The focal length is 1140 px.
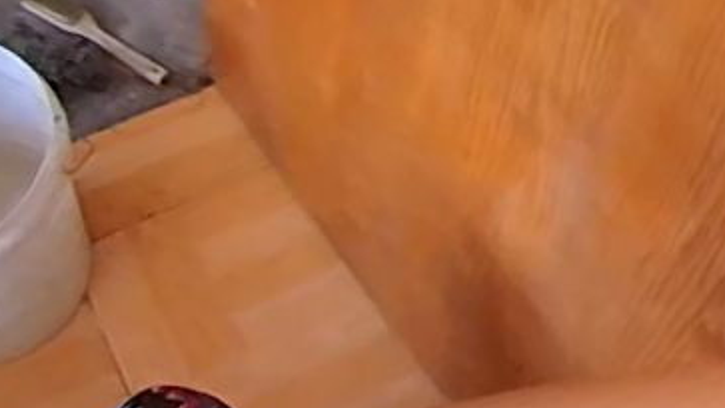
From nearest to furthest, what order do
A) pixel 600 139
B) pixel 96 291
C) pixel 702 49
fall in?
1. pixel 702 49
2. pixel 600 139
3. pixel 96 291

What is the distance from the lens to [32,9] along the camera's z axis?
1.35m

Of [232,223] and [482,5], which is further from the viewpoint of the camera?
[232,223]

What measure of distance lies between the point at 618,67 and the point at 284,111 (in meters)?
0.52

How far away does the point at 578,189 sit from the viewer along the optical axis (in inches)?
27.77

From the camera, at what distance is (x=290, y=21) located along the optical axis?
38.55 inches

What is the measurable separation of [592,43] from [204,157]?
27.37 inches

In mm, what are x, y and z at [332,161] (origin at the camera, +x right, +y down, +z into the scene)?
(-28, -40, 1063)

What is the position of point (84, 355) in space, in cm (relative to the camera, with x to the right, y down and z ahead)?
(-29.3, 16.0, 119.4)

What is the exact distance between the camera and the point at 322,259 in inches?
47.98

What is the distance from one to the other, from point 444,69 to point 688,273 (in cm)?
22.3

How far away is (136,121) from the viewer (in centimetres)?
130.3

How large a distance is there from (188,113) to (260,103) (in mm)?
179

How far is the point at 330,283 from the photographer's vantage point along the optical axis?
121.8 cm

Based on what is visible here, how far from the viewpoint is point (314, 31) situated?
948 millimetres

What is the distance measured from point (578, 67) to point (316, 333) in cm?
62.3

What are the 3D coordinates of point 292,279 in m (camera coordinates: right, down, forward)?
(-0.075, 0.080, 1.221)

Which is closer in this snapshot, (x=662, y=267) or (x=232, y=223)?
(x=662, y=267)

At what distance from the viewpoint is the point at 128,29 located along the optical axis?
1.39 metres

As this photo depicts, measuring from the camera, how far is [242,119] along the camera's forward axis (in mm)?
1254

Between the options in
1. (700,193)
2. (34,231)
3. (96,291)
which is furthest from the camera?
(96,291)

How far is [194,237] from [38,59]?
11.68 inches

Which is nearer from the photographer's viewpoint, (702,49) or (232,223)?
(702,49)
